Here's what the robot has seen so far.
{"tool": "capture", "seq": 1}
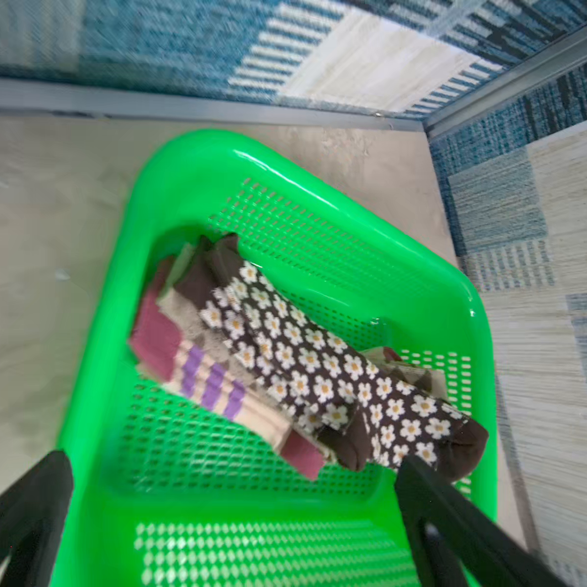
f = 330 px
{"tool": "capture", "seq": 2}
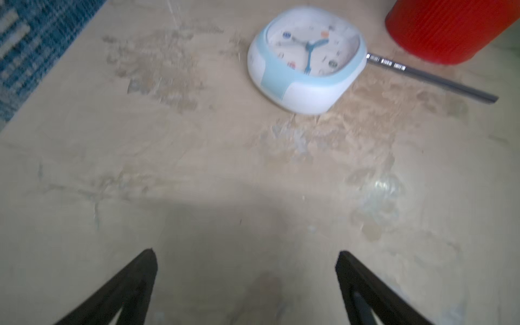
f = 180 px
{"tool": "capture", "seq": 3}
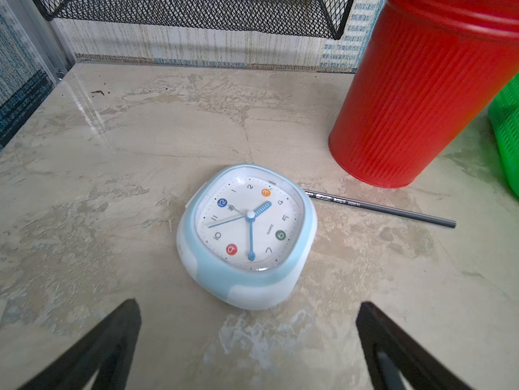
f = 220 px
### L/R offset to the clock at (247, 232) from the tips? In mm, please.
left 6

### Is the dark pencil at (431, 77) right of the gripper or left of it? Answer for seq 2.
right

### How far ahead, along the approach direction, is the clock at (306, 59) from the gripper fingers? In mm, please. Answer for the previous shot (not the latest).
111

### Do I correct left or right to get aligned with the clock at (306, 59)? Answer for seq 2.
right

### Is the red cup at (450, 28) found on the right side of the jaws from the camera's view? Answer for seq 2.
Yes

